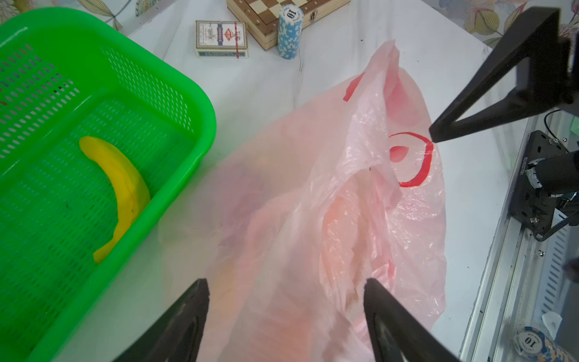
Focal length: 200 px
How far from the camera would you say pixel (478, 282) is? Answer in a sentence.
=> Along the camera's viewing axis, pixel (478, 282) is 32.5 cm out.
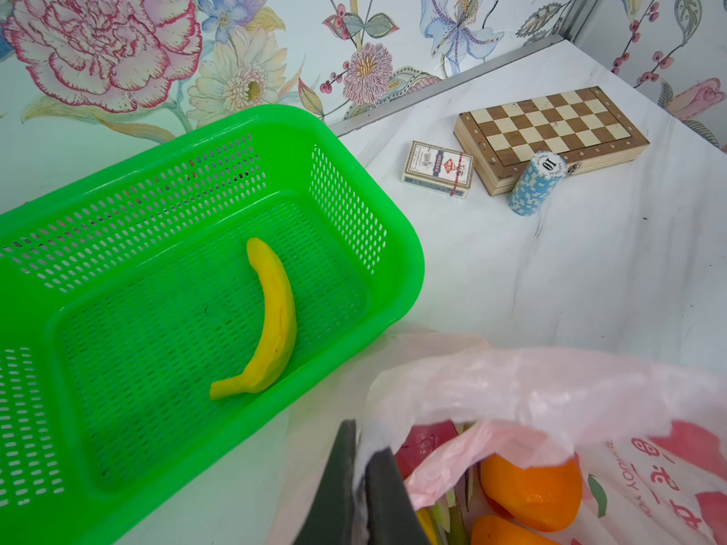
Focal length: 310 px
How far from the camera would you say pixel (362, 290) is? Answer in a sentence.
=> Along the camera's viewing axis, pixel (362, 290) is 34.6 cm out.
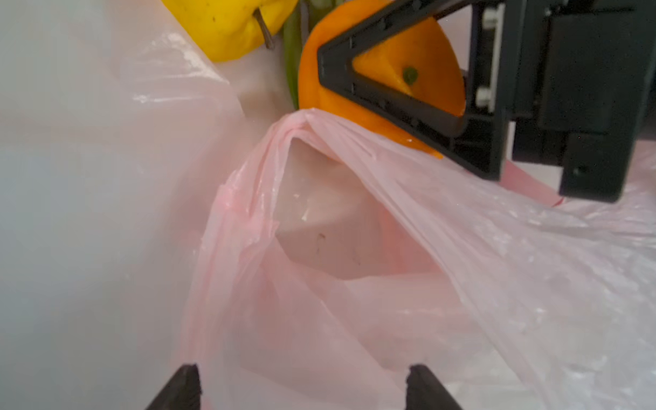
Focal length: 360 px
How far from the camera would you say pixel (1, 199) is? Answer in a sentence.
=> Along the camera's viewing axis, pixel (1, 199) is 13.9 cm out.
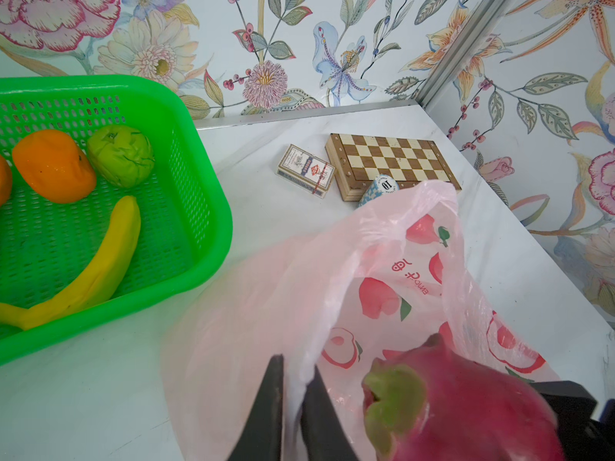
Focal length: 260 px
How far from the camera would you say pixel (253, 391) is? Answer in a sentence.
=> Along the camera's viewing axis, pixel (253, 391) is 24.4 cm out.
